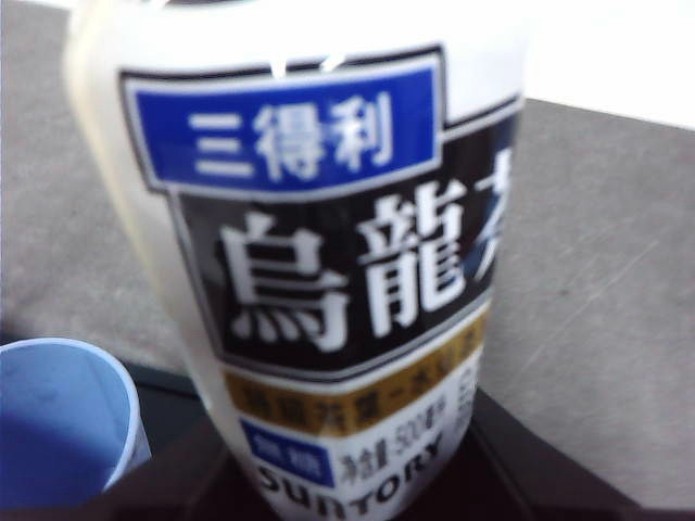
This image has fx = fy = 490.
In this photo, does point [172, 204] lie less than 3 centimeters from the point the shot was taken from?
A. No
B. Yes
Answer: A. No
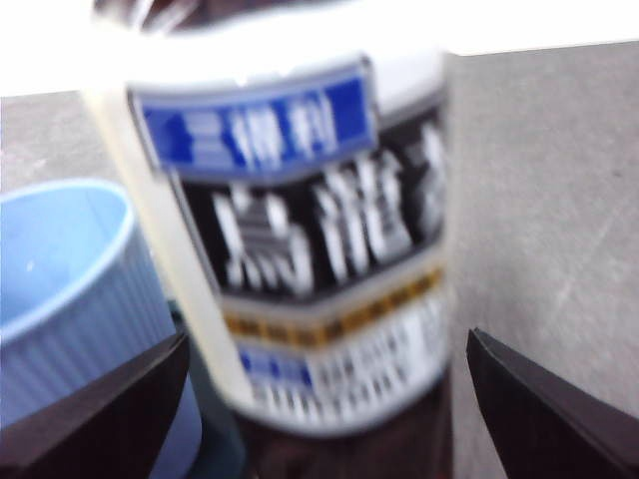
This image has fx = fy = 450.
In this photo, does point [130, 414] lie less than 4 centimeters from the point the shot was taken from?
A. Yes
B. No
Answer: B. No
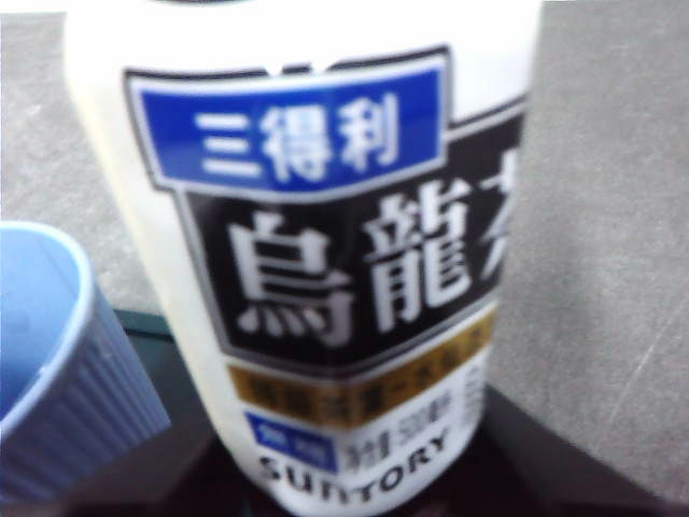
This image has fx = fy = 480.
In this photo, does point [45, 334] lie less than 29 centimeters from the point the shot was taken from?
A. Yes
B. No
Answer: A. Yes
